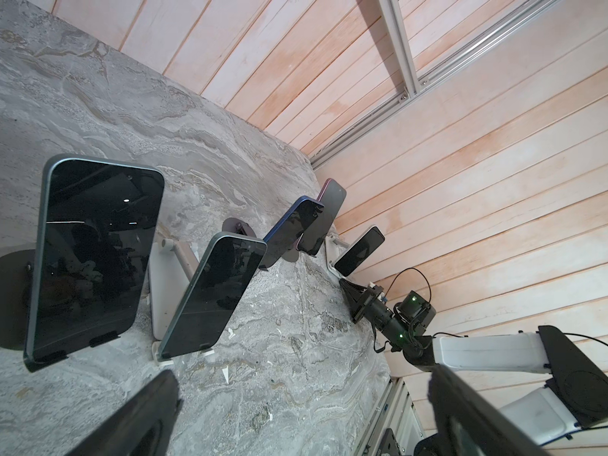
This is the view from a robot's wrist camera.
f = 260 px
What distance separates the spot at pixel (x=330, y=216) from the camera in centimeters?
53.3 cm.
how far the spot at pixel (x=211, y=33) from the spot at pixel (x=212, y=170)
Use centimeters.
21.4 cm.
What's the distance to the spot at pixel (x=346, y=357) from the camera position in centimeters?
57.3 cm.
